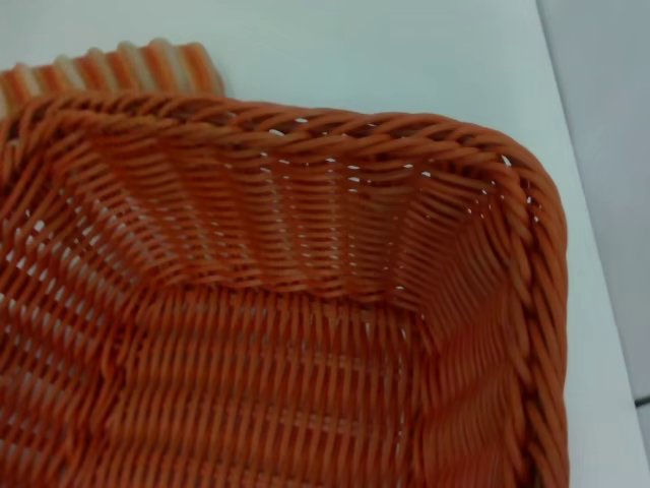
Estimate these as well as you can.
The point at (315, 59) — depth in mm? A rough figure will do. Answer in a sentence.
Seen from the camera, the point at (315, 59) lies at a depth of 372 mm.
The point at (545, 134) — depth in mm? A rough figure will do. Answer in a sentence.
Seen from the camera, the point at (545, 134) lies at a depth of 384 mm.
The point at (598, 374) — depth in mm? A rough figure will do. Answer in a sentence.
Seen from the camera, the point at (598, 374) lies at a depth of 329 mm.
